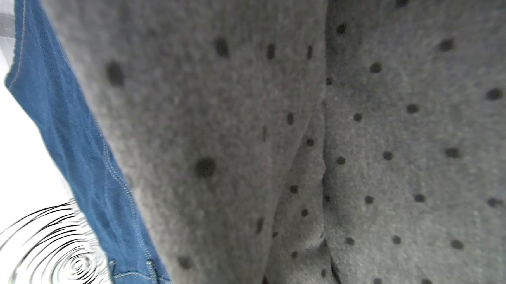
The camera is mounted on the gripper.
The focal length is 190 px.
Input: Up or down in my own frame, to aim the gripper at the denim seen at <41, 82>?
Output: up
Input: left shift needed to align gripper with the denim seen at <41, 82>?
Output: yep
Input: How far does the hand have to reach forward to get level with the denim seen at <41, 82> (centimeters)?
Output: 23.6 centimeters
